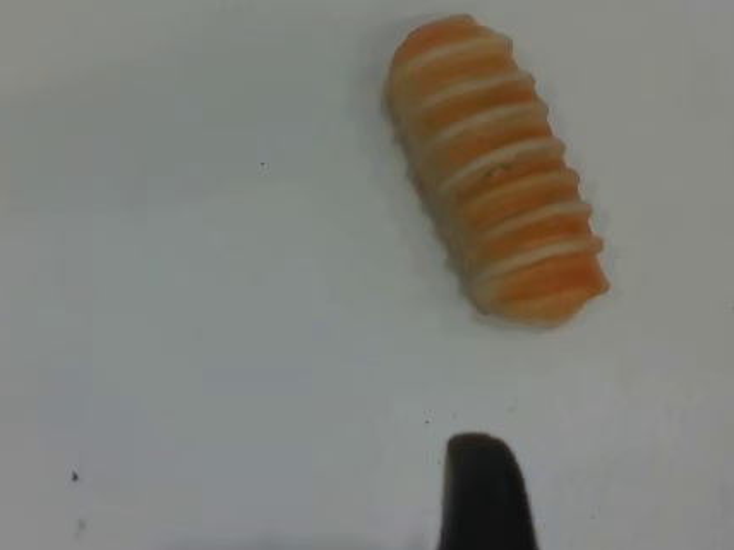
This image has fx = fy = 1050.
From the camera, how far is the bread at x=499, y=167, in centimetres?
I'd say 45.1 centimetres.
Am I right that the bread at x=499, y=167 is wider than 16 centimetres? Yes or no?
No.
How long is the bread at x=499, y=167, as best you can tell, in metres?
It comes to about 0.147 metres.
